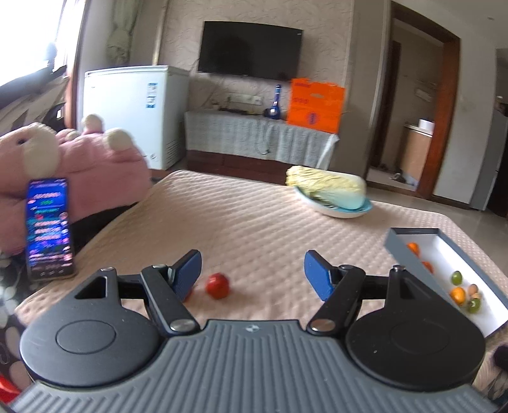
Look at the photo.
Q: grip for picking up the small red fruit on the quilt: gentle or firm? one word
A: Gentle
Q: How broad is the small red fruit located at (217, 285)? I need it in centimeters.
A: 3.2
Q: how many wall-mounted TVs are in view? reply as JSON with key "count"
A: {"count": 1}
Q: Work out how far the TV bench located at (254, 137) is from the camera's viewpoint. I need it in centimeters.
A: 183.7
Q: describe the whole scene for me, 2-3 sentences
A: A living room seen from low over a beige quilted surface, with a black and grey gripper in the foreground. On the quilt are small round fruits, a shallow open box holding more of them, and a pale yellow-green vegetable on a dish, with a lit phone and pink plush at the left. Behind are a white chest-style appliance, a wall-mounted TV above a cloth-covered cabinet with an orange box on it, and a doorway on the right.
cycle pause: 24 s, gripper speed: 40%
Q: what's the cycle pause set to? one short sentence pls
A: The cycle pause is set to 24 s.
